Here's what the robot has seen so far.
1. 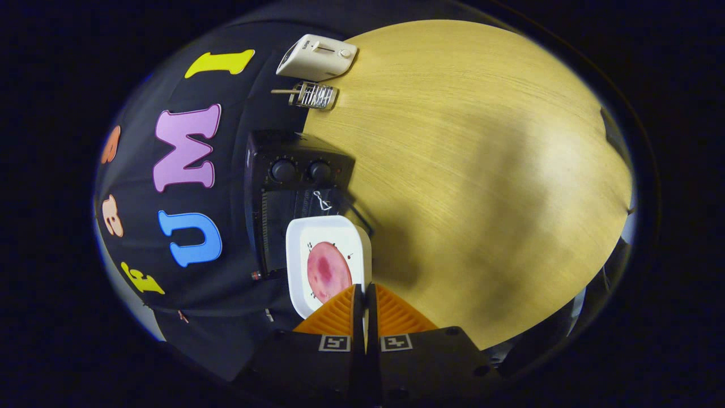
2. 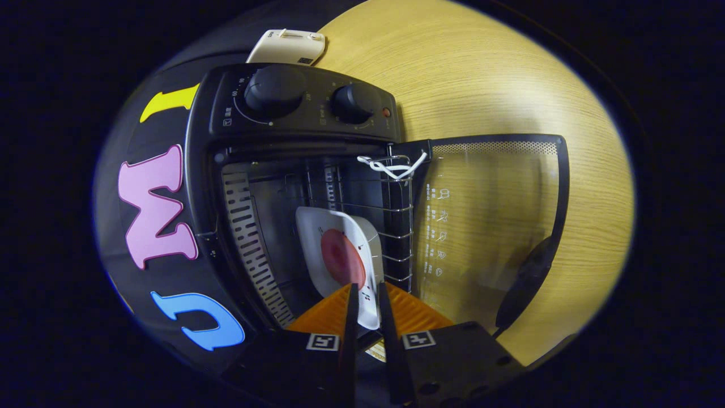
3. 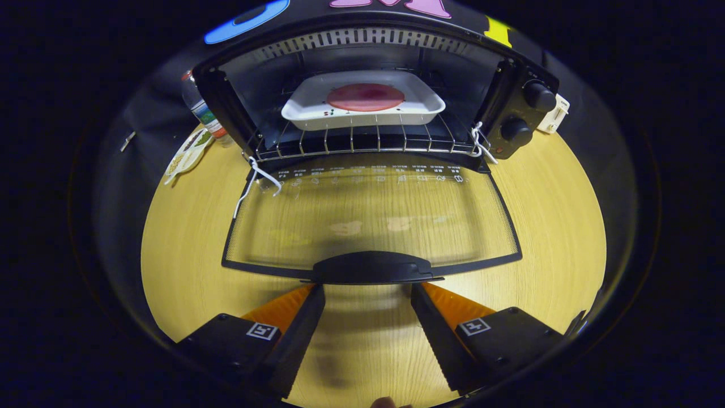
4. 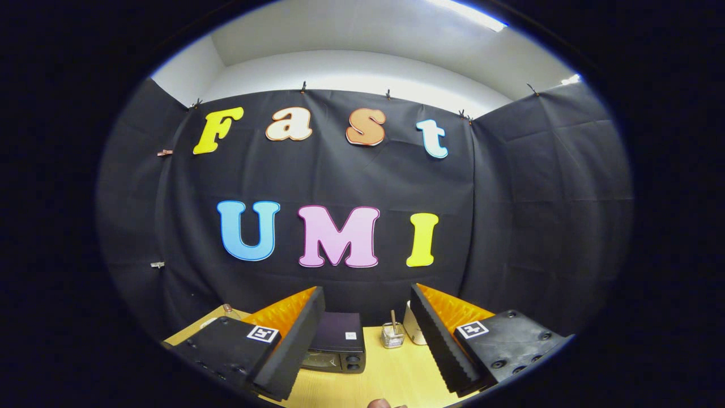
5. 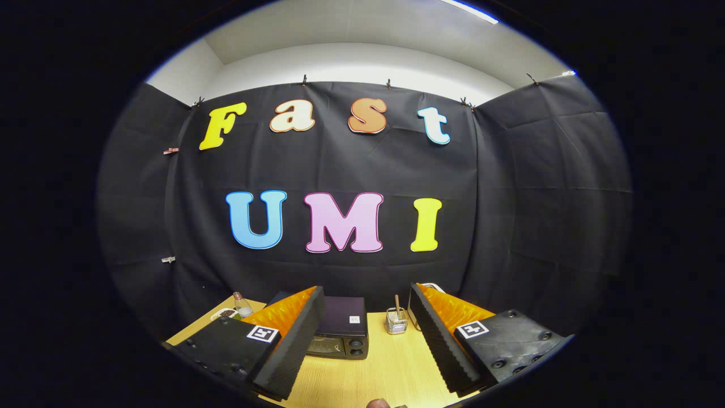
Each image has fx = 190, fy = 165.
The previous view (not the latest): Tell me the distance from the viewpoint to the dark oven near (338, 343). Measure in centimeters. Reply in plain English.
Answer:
The camera is separated from the dark oven near (338, 343) by 36.6 cm.
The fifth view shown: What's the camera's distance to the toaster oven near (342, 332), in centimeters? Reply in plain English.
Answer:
The estimated depth of the toaster oven near (342, 332) from the camera is 39.0 cm.
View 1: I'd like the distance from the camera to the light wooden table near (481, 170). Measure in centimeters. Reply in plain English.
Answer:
Along the camera's viewing axis, the light wooden table near (481, 170) is 18.7 cm out.
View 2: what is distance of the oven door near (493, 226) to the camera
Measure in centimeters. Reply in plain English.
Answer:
The oven door near (493, 226) is at a depth of 14.4 cm.
